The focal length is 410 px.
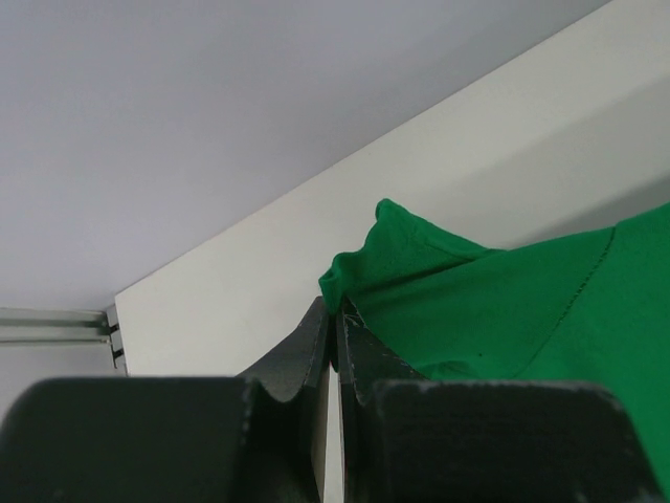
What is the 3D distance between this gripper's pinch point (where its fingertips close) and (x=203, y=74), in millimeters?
164

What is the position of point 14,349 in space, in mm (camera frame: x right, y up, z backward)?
(-330, -93, -414)

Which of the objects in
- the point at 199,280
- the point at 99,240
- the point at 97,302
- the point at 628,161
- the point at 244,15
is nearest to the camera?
the point at 244,15

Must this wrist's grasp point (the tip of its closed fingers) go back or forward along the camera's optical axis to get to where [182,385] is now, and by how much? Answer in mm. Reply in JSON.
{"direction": "back", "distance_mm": 115}

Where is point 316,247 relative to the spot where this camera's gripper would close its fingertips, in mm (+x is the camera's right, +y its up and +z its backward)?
(-17, 26, -208)

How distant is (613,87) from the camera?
27.9cm

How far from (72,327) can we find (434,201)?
1.369ft

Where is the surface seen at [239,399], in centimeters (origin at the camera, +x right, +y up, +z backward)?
(-0.8, -1.2, -3.3)

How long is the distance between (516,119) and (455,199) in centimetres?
7.3

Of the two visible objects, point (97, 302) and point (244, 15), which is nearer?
point (244, 15)

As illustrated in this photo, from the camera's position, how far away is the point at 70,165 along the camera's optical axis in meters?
0.26

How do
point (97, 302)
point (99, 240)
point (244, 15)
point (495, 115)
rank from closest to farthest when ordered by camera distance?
point (244, 15) → point (495, 115) → point (99, 240) → point (97, 302)

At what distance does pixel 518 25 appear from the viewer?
28.1 centimetres

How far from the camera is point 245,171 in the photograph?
32.9 centimetres

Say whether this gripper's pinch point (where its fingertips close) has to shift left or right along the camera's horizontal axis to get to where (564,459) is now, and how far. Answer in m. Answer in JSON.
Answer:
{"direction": "right", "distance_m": 0.019}

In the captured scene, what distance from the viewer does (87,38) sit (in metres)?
0.19

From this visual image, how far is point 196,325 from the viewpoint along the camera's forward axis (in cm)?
40.2

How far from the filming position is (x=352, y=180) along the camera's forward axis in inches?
13.92

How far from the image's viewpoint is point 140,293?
44.1 centimetres

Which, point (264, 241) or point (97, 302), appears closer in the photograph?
point (264, 241)

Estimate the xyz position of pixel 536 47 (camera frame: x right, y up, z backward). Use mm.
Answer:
(149, 158, -306)

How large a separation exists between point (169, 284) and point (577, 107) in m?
0.39

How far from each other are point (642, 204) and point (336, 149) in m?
0.22

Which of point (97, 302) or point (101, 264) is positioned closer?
point (101, 264)

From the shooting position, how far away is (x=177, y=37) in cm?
20.6

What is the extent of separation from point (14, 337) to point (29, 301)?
0.04m

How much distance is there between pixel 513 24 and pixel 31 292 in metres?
0.47
